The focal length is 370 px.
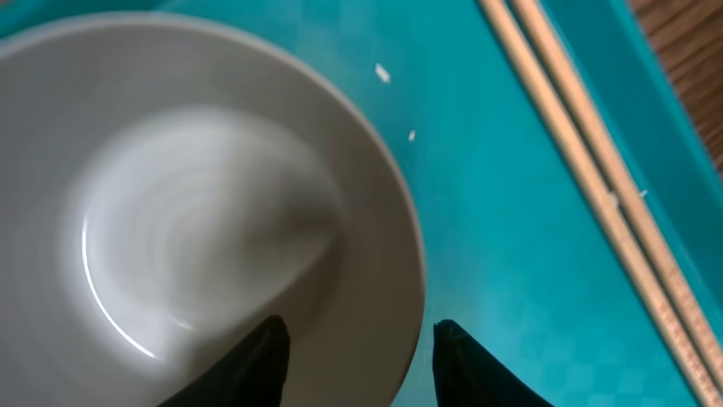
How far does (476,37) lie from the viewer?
131 millimetres

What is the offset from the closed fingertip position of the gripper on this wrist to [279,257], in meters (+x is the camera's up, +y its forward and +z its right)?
(0.015, 0.035, -0.028)

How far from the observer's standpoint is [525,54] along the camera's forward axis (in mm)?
129

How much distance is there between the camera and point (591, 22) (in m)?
0.13

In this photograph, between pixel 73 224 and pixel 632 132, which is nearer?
pixel 73 224

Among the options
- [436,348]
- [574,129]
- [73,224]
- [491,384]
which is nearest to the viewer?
[491,384]

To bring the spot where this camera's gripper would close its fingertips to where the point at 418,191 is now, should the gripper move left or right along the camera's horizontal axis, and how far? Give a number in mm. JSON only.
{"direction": "right", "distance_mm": 22}

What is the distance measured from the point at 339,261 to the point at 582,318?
105mm

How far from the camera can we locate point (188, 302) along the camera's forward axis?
0.13m

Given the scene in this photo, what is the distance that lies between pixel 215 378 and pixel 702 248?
0.18 m

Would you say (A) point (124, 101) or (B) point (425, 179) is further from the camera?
(B) point (425, 179)

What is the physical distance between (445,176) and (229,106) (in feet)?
0.26

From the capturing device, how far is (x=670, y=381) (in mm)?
159

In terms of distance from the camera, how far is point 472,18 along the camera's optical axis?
13.0cm

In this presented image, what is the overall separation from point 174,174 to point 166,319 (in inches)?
1.97

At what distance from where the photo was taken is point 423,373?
0.14m

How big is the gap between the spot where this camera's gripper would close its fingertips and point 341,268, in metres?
0.04

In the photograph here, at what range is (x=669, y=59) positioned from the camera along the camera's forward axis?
14.5 cm

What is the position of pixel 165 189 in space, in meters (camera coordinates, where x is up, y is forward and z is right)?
(0.005, 0.121, -0.066)

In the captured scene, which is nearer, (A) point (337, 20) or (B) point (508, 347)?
(A) point (337, 20)

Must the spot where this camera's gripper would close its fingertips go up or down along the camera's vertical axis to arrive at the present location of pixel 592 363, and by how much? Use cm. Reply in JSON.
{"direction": "down", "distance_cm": 3.4}

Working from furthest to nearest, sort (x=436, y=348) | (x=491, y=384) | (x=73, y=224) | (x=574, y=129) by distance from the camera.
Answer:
(x=574, y=129) → (x=73, y=224) → (x=436, y=348) → (x=491, y=384)

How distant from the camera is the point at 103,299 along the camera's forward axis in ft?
0.39

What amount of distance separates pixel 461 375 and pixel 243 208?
0.287ft

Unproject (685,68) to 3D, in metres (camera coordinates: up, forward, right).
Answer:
(0.055, 0.146, 0.129)

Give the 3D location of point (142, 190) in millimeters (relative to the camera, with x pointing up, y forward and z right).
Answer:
(5, 120, -72)

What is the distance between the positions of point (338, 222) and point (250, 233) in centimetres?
3.1
